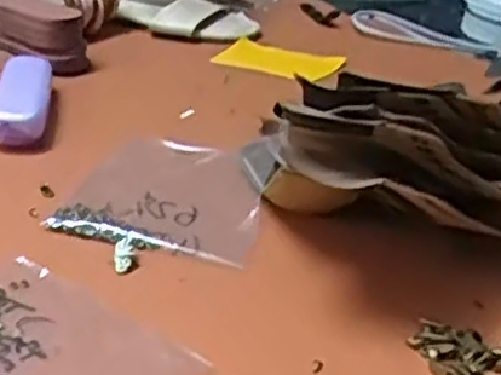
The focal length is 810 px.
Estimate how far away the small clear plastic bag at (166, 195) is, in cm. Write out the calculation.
Edges: (65, 199), (256, 239)
Actual size ≈ 14.5 cm
Size in pixels = √((256 − 65)² + (239 − 199)²) = 195 px
Distance = focal length × actual size / size in pixels = 810 × 14.5 / 195 = 60.2 cm
